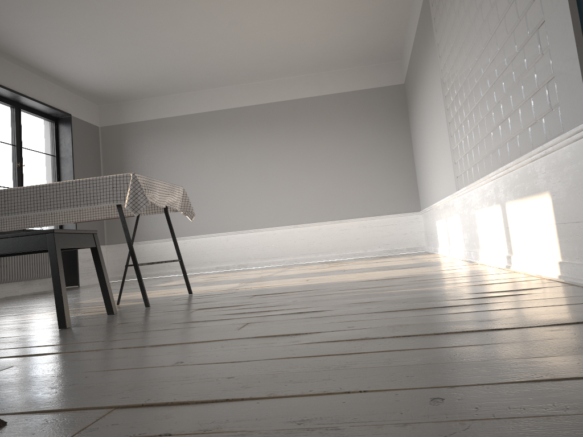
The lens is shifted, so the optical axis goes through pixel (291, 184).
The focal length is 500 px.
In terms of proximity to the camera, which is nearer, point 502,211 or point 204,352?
point 204,352

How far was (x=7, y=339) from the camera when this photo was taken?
2.08 meters

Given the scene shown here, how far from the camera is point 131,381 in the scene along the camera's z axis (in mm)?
1128

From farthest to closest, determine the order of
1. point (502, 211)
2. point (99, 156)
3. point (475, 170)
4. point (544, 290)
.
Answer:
point (99, 156), point (475, 170), point (502, 211), point (544, 290)

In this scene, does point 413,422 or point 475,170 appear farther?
point 475,170

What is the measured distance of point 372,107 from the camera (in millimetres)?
7950

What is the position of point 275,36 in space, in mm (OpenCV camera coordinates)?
(-211, -1929, 6563)

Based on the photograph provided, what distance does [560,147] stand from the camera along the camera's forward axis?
207cm

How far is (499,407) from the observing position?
73cm

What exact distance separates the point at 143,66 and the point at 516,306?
6528mm

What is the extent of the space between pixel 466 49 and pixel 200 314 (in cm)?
250

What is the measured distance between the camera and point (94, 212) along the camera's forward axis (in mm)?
3816

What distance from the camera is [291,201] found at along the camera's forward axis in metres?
7.99

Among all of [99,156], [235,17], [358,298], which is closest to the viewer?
[358,298]

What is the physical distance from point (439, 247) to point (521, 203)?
139 inches

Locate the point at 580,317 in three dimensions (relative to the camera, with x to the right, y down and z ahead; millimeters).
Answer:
(755, 348, 1316)

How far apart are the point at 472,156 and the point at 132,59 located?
4.95m

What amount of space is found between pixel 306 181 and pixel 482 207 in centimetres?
451

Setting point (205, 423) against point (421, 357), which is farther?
point (421, 357)

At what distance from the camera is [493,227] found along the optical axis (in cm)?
337

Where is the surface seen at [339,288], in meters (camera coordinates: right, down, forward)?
(0.27, 0.60, 2.89)

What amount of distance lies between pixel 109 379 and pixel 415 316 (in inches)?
37.3

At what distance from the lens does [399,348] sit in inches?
46.8
